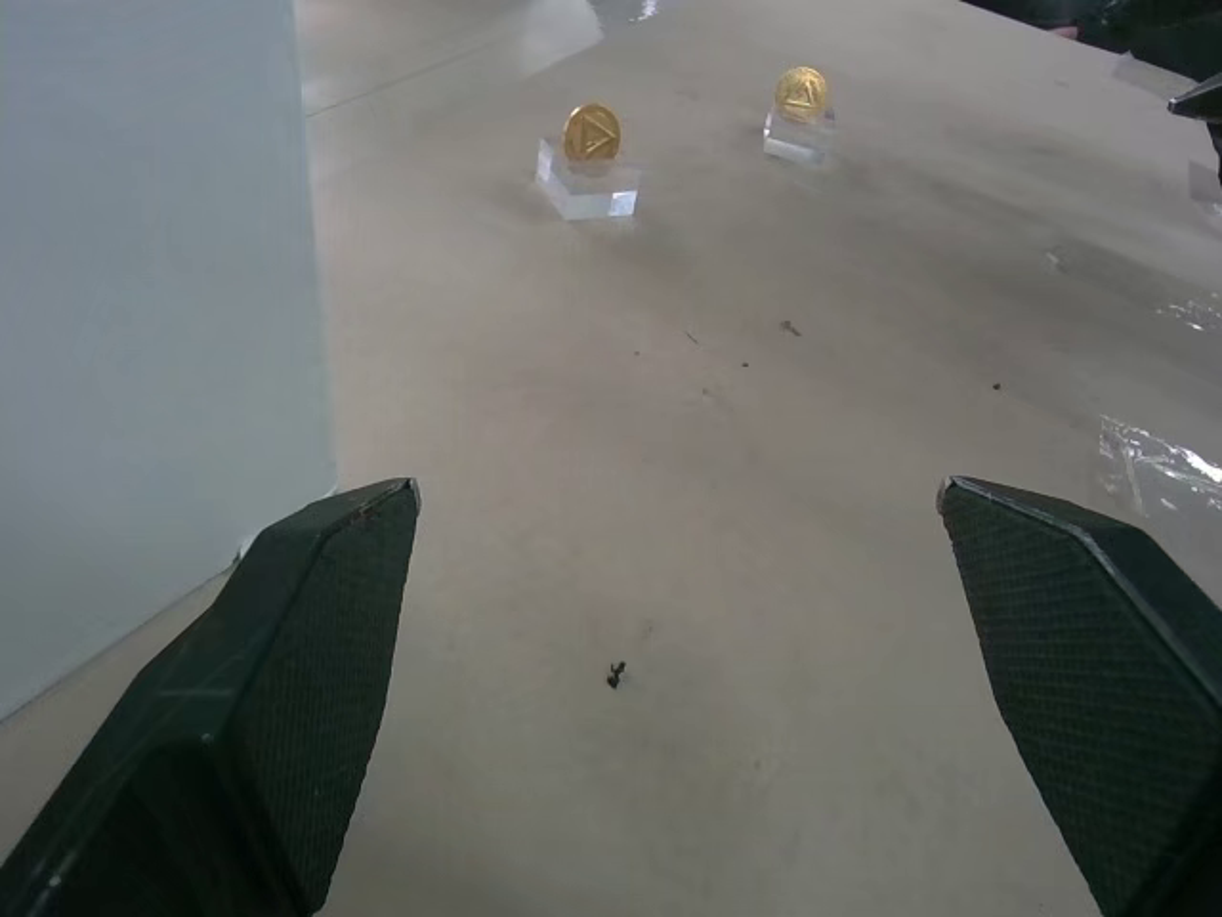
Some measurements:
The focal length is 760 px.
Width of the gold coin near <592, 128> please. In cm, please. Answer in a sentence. The estimated width of the gold coin near <592, 128> is 1.9 centimetres.
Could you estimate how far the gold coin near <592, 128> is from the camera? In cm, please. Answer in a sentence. In this image, the depth of the gold coin near <592, 128> is roughly 25.5 centimetres.
